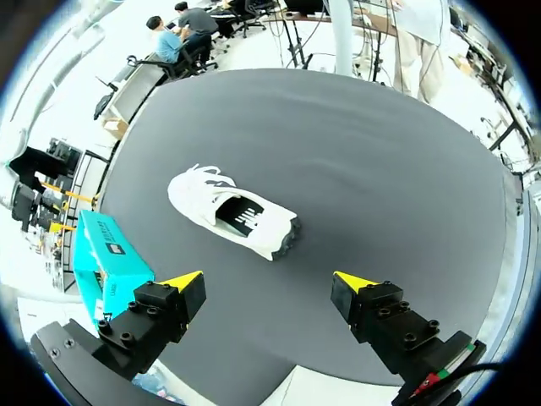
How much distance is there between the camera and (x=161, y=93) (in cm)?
61.6

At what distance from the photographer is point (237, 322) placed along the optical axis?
295 mm

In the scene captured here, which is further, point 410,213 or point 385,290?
point 410,213

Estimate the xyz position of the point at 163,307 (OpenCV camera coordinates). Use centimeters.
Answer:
(-4.8, 4.6, 6.2)

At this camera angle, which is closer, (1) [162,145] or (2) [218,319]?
(2) [218,319]

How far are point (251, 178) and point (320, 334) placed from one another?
32.9cm

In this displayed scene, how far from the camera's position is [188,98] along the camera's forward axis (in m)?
0.512

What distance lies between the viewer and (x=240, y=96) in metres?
0.427

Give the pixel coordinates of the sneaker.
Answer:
(232,216)

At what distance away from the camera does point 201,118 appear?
1.479 ft

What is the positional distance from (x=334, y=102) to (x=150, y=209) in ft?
1.833

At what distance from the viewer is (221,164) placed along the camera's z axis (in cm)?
38.5

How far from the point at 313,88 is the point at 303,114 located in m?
0.098

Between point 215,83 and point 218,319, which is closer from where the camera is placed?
point 218,319

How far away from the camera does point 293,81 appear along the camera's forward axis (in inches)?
15.31

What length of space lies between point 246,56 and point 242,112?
2.202m

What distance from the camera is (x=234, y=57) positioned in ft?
5.893

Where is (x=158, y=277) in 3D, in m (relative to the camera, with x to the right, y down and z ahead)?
(-0.286, 0.183, 0.373)
